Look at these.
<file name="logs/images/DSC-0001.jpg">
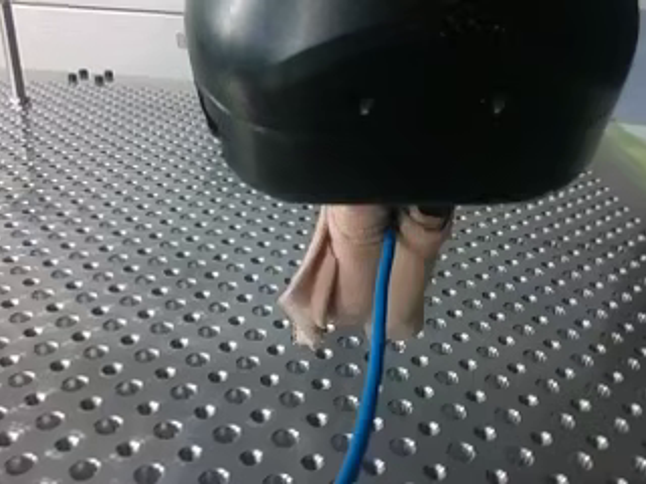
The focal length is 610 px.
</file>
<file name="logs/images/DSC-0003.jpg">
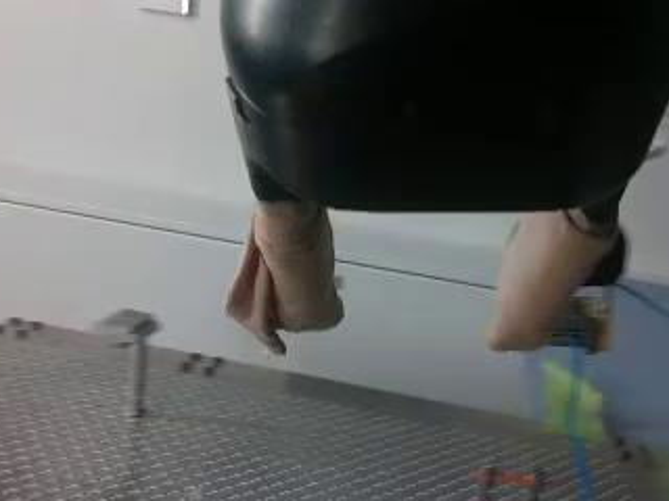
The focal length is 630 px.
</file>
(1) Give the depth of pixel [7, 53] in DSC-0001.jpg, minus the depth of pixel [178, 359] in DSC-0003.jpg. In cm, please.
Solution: -22 cm.
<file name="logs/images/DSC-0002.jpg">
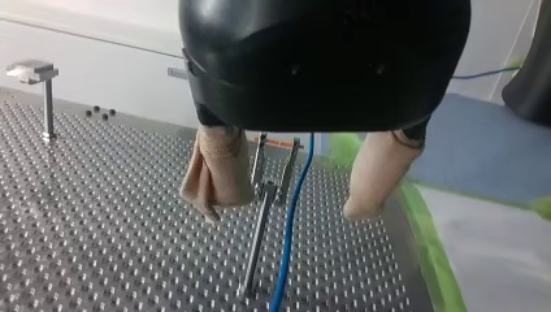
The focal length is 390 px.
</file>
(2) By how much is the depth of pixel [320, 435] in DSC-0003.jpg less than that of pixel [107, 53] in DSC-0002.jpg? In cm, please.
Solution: 47 cm.
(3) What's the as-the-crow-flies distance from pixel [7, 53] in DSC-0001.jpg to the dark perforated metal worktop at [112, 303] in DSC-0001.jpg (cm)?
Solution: Approximately 40 cm.
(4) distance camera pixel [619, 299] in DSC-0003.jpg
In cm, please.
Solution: Approximately 114 cm.
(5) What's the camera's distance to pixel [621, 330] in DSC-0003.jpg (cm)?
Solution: Approximately 102 cm.
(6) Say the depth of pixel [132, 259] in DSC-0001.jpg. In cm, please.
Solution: Approximately 32 cm.
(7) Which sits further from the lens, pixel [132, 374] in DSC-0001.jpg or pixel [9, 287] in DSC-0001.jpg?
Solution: Pixel [9, 287] in DSC-0001.jpg.
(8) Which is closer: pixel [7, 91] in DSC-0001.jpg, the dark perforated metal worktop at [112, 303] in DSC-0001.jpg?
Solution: The dark perforated metal worktop at [112, 303] in DSC-0001.jpg.
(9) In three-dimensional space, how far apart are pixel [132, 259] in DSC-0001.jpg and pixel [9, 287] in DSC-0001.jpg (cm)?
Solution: Approximately 6 cm.
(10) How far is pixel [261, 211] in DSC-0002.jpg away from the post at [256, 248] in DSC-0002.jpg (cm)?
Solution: Approximately 4 cm.
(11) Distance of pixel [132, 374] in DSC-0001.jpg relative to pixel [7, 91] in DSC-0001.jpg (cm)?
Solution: Approximately 50 cm.
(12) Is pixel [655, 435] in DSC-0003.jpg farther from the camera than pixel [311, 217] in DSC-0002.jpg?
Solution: Yes.
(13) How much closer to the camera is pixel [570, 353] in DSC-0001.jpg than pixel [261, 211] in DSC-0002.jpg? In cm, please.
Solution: 9 cm.
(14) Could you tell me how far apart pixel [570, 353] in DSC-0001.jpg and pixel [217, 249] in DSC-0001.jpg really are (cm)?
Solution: Approximately 19 cm.
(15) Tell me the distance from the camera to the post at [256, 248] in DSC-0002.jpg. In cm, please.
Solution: Approximately 37 cm.
